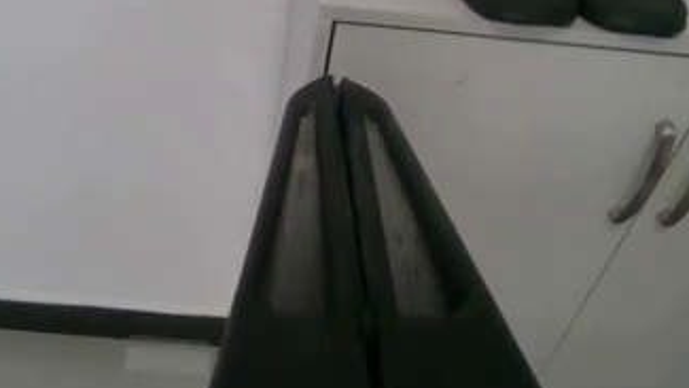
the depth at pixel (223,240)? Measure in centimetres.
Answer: About 80.5 centimetres.
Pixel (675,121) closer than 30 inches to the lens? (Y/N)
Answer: Y.
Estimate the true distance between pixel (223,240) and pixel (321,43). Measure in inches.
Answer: About 19.5 inches.
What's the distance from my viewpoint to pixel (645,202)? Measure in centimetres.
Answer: About 45.3 centimetres.
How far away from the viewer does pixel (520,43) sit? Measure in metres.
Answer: About 0.360 metres.
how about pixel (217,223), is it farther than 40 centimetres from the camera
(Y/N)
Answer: Y.
